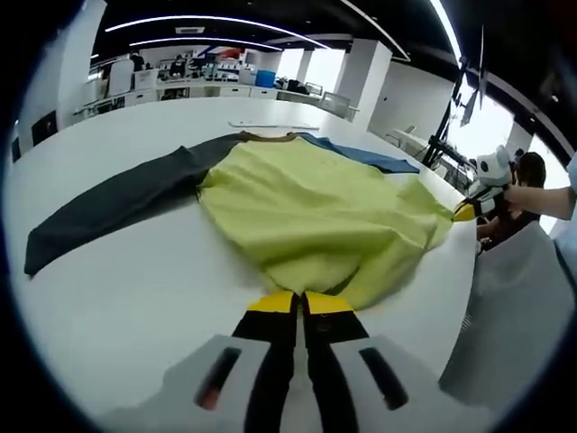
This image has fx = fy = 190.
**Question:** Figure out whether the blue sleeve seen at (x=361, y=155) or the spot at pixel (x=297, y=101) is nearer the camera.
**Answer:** blue sleeve seen at (x=361, y=155)

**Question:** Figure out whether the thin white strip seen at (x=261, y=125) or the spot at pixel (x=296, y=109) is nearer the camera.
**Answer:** thin white strip seen at (x=261, y=125)

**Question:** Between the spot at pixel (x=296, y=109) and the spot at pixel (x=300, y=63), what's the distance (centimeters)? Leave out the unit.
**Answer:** 597.6

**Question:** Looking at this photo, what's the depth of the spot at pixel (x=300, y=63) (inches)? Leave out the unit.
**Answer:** 191.6

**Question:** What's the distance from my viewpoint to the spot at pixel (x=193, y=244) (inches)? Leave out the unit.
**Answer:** 5.8

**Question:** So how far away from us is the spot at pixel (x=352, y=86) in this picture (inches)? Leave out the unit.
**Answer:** 137.8

